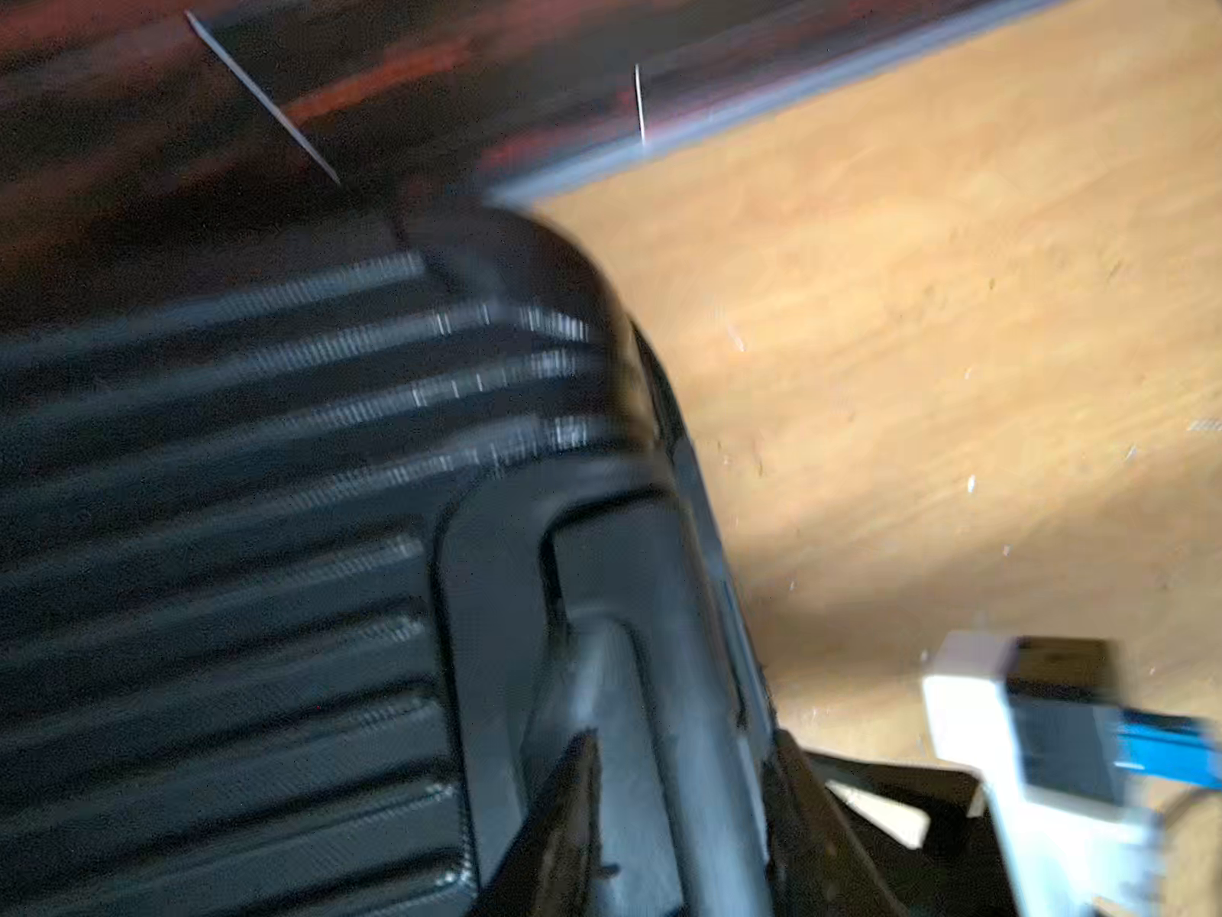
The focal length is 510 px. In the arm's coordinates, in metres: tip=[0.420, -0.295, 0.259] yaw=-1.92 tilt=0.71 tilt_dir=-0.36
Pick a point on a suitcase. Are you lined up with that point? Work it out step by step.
Suitcase: at (196, 517)
Spot straight below the gripper: (659, 639)
Offset right in the image ≈ -0.125 m
Offset up in the image ≈ 0.046 m
Image right, in the arm's axes = (cos(yaw), sin(yaw)) = (cos(-1.92), sin(-1.92)) = (-0.342, -0.940)
Image up, in the arm's axes = (-sin(yaw), cos(yaw)) = (0.940, -0.342)
Move = offset right × image right + offset up × image up = -0.125 × (-0.342, -0.940) + 0.046 × (0.940, -0.342) = (0.086, 0.102) m
Goal = tip + move = (0.420, -0.295) + (0.086, 0.102) = (0.506, -0.193) m
Length of the move = √(0.086² + 0.102²) = 0.133 m
Lined up (within 0.02 m)? 0.133 ≥ 0.02, so no
